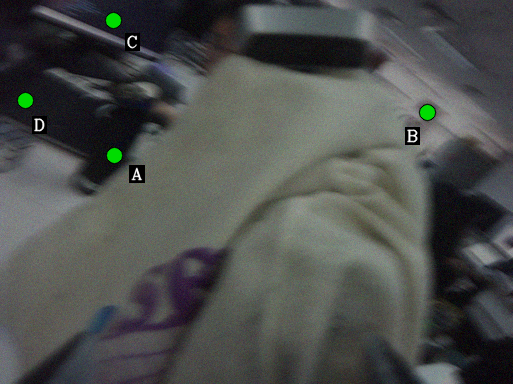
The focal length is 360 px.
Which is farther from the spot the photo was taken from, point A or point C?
Point C

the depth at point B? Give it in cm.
668 cm

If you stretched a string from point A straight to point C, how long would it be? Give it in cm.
78 cm

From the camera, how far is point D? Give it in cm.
87 cm

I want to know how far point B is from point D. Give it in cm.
692 cm

